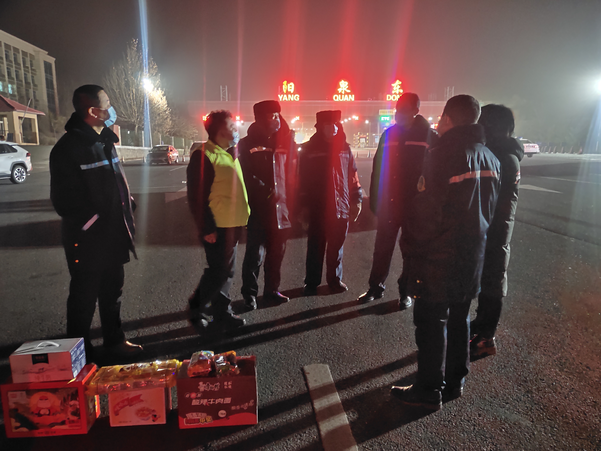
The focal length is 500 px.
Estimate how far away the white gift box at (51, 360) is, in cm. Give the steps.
Opposite edges: (9, 362), (85, 356)
Real size ≈ 38.8 cm
Size in the image = √((85 - 9)² + (362 - 356)²) = 76 px
Depth = focal length × real size / size in the image = 500 × 38.8 / 76 = 255.3 cm
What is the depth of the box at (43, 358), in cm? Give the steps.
Opposite edges: (9, 363), (85, 357)
Real size ≈ 38.8 cm
Size in the image = √((85 - 9)² + (363 - 357)²) = 76 px
Depth = focal length × real size / size in the image = 500 × 38.8 / 76 = 255.3 cm
